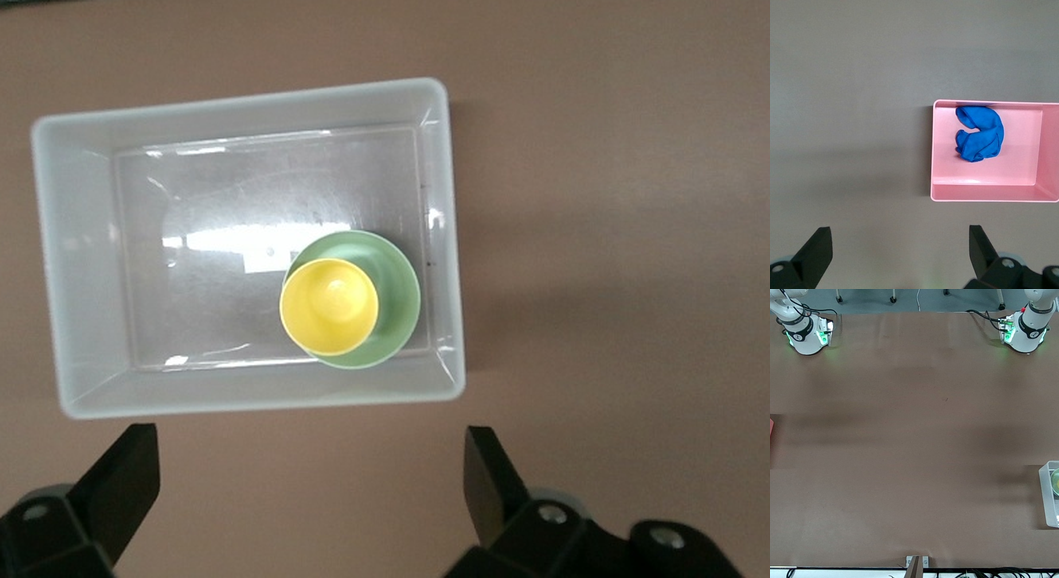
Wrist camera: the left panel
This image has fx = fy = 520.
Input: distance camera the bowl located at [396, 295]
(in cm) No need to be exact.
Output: 45 cm
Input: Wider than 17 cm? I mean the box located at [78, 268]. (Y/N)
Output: Y
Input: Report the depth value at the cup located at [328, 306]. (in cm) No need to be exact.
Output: 42 cm
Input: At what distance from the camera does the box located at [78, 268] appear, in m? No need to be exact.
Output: 0.45 m
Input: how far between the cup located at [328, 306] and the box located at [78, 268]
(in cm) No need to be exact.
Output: 22 cm
